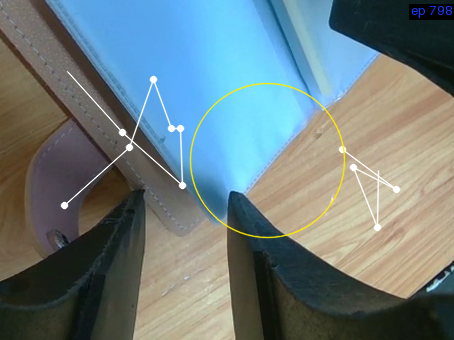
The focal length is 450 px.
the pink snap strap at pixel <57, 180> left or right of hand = left
